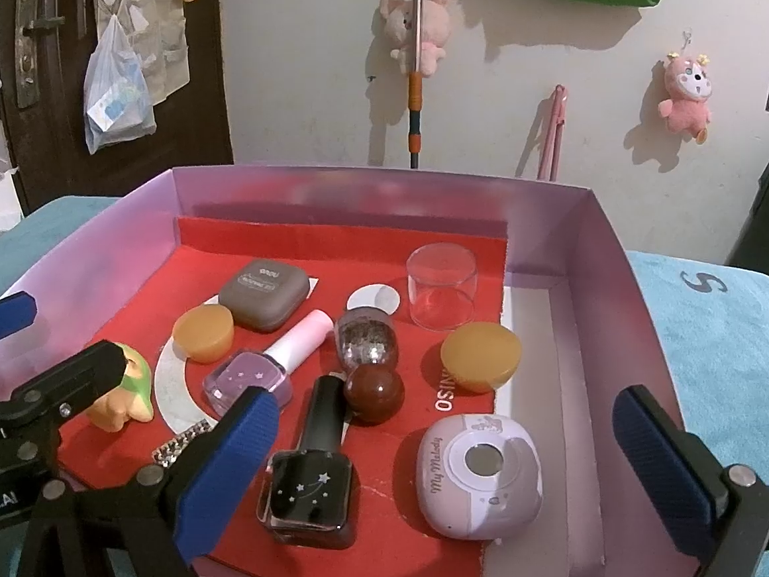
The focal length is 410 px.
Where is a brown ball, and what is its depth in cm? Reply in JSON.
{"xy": [374, 393], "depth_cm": 16.3}
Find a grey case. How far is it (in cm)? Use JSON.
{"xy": [263, 294], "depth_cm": 21.7}
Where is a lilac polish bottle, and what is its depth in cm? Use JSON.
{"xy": [258, 370], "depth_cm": 17.0}
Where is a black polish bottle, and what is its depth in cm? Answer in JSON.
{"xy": [314, 470], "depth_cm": 13.0}
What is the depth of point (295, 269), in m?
0.24
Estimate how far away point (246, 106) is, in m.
1.16
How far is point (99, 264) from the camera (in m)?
0.20
